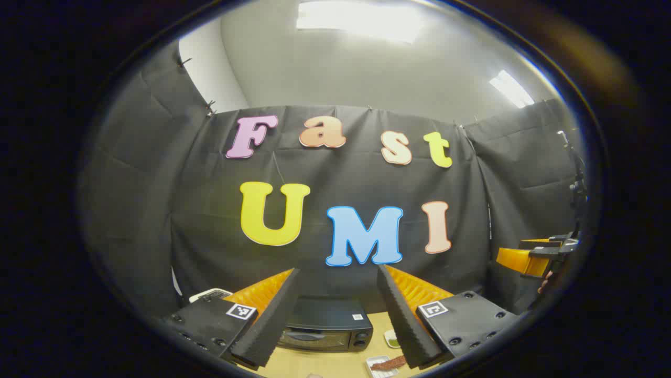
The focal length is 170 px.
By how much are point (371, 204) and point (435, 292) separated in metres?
0.723

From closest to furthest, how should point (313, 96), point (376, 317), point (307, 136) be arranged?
point (376, 317), point (307, 136), point (313, 96)

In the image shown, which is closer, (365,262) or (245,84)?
(365,262)

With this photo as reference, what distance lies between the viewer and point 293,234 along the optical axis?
727 mm

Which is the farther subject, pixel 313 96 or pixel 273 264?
pixel 313 96

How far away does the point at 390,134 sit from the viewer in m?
0.936

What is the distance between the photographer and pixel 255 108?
97.5 cm

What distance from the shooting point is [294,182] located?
809mm

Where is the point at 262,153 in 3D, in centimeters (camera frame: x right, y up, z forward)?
(-41.2, 25.6, 85.5)

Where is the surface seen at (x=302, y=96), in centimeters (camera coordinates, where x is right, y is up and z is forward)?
(-53.6, 175.3, 224.6)

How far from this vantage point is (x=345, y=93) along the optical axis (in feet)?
7.041

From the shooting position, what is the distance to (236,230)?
709mm

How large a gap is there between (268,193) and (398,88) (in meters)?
2.453

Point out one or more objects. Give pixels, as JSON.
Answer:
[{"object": "small white tray", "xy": [373, 363]}, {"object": "wooden table", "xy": [325, 362]}, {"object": "black electric oven", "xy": [326, 329]}]

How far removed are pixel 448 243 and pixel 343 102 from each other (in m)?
2.597

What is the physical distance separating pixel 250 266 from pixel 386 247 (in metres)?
0.668

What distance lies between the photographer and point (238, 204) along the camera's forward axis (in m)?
0.751

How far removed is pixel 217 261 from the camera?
65.5 cm
